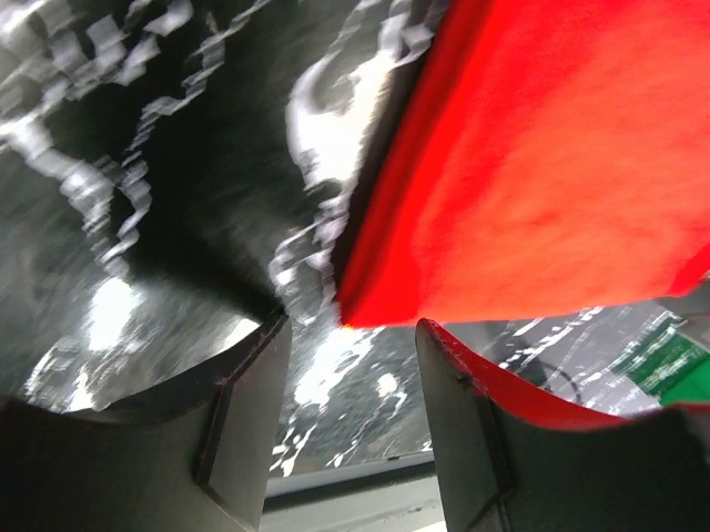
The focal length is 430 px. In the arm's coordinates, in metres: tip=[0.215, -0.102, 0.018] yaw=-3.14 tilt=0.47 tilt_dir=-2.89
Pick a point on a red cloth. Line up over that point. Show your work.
Red cloth: pixel (544, 188)
Going straight down, the gripper lands at: (346, 317)
Error right in the image ≈ 0.072 m
Error up in the image ≈ 0.036 m
Image right, in the arm's axes = (cos(yaw), sin(yaw)) = (cos(-3.14), sin(-3.14)) = (-1.000, -0.002)
Image up, in the arm's axes = (-sin(yaw), cos(yaw)) = (0.002, -1.000)
Move = error right × image right + error up × image up = 0.072 × (-1.000, -0.002) + 0.036 × (0.002, -1.000) = (-0.072, -0.036) m
Goal = tip + move = (0.215, -0.102) + (-0.072, -0.036) = (0.143, -0.138) m
Distance to move = √((-0.072)² + (-0.036)²) = 0.080 m
Already lined up (within 0.02 m)? 0.080 ≥ 0.02, so no
